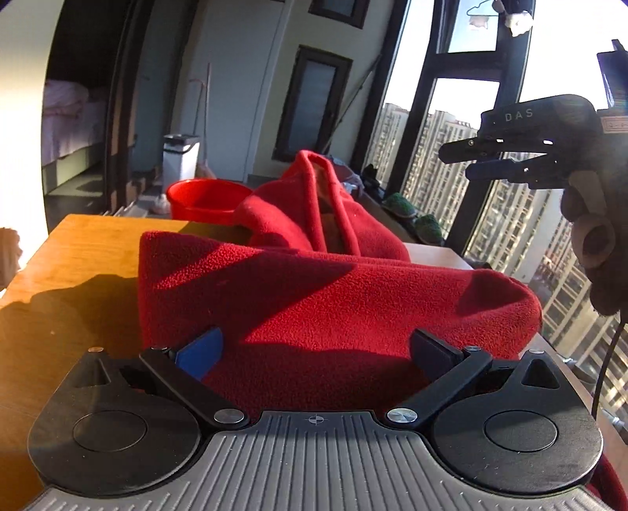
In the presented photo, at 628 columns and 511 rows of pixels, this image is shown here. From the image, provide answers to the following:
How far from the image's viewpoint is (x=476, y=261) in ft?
3.704

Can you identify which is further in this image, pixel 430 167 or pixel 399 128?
pixel 399 128

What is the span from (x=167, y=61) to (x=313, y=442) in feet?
7.988

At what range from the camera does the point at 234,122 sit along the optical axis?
6.786ft

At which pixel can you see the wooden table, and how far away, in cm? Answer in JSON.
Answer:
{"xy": [85, 251], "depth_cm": 23.1}

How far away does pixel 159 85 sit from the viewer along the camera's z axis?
66.57 inches

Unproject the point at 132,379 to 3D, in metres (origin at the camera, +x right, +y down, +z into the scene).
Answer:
(-0.060, 0.039, 0.076)

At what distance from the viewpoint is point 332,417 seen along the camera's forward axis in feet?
0.212

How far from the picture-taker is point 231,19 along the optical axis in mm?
1605

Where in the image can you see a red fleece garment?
[314,298]

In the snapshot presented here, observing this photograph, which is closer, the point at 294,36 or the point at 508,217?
the point at 508,217

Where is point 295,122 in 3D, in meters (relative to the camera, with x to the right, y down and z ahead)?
(-0.155, -1.104, 2.206)

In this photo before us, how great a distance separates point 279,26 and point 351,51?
61.2 centimetres

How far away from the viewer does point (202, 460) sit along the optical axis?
5.0cm

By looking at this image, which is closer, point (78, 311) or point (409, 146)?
point (78, 311)

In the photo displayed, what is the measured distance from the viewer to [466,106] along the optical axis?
1233 mm

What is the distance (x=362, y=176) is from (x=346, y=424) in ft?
7.400

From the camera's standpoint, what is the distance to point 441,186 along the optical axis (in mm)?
1439

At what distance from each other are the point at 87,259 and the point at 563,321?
1.247 meters
